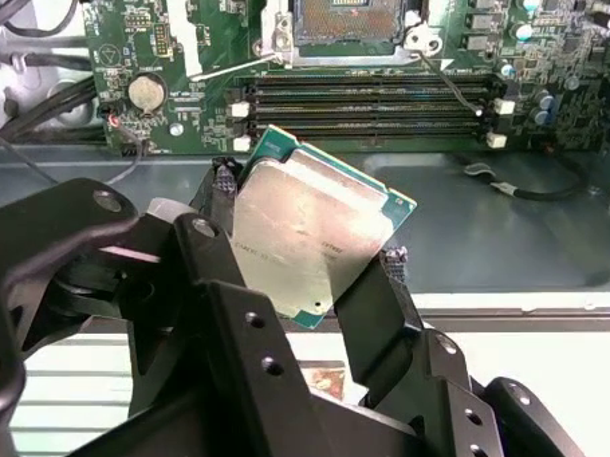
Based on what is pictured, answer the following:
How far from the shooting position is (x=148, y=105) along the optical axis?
0.304m

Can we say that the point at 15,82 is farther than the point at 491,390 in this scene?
Yes

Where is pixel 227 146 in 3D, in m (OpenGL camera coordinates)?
(-0.048, 0.050, -0.326)

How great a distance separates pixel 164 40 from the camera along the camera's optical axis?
0.956 feet

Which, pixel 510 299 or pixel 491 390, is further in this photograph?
pixel 510 299

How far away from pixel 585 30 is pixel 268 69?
0.562 feet

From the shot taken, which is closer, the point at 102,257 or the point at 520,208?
the point at 102,257

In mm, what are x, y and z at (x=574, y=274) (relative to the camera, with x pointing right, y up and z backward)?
(117, -20, -240)

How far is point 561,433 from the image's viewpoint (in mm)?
109

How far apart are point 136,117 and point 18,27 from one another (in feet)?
0.269

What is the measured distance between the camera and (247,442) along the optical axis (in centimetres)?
6.6

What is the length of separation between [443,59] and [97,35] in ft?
0.627

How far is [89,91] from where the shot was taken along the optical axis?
31.4 cm

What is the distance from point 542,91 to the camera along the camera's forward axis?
318mm

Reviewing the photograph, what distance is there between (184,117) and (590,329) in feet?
0.768

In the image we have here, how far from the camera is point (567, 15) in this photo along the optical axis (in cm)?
29.8

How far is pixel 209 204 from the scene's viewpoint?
134 millimetres

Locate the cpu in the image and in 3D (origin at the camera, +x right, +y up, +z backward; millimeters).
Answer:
[319, 240], at (4, -3, -148)
